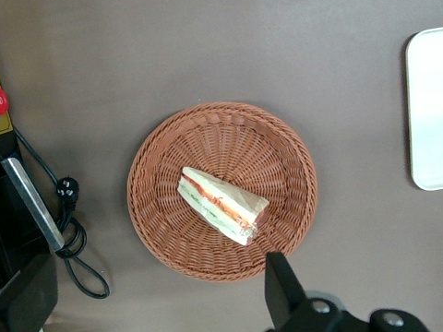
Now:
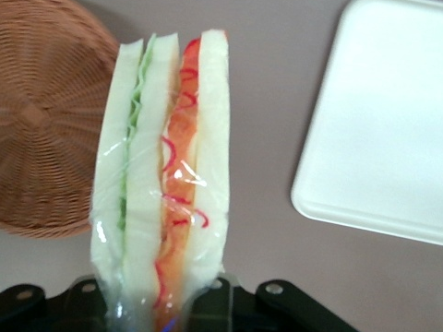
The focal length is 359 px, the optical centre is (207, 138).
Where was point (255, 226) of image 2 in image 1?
[394, 212]
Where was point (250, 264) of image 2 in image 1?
[400, 242]
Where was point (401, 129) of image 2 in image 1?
out of view
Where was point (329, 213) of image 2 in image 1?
out of view
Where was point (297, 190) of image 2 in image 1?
[415, 174]
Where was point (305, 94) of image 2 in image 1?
[398, 108]
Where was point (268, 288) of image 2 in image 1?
on the gripper
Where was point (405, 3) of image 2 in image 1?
[442, 31]
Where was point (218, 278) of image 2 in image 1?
on the gripper
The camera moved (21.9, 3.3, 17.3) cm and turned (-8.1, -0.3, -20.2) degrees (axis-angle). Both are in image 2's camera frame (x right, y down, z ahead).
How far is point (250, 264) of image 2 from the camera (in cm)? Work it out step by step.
Match in image 1: (400, 242)
Lens distortion: small
Corrected for the turn = (400, 242) rotated by (8.1, 0.3, 20.2) degrees = (357, 247)
Shift in x = 357 - 250 = 107 px
Pixels from centre = 357 - 207 = 150 px
Depth = (focal length * move right - pixels from centre * move ahead) / shift = (359 * 21.9 - 150 * 17.3) / 107 = (7862.1 - 2595) / 107 = 5267.1 / 107 = 49.2 cm
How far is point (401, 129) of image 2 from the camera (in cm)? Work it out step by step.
Match in image 1: out of view, so can't triangulate
Estimated depth: about 40.5 cm
